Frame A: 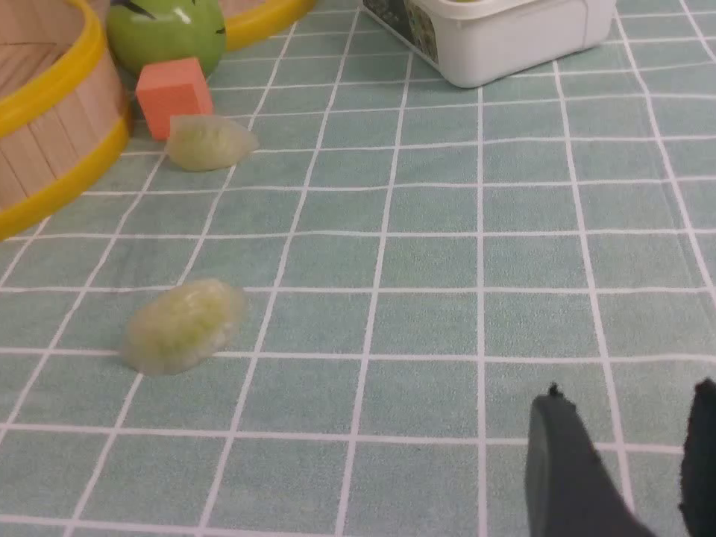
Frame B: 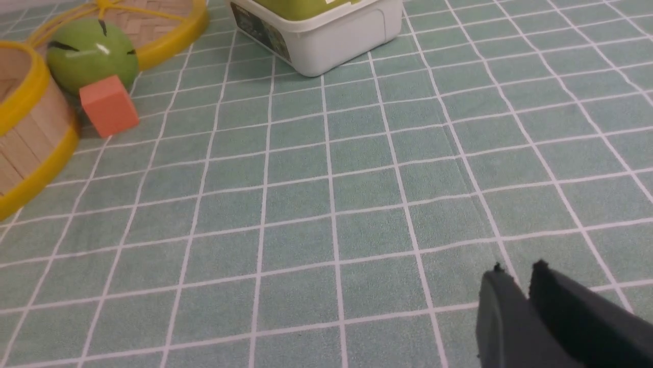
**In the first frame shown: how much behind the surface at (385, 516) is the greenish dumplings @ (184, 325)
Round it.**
Roughly 5 cm farther from the camera.

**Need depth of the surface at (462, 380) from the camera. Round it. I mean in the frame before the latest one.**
I'd say 27 cm.

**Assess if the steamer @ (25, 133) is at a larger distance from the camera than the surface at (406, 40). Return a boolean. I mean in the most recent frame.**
false

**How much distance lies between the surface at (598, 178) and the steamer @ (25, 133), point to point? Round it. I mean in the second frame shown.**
It comes to 41 cm.

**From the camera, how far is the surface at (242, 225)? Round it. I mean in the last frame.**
About 31 cm.

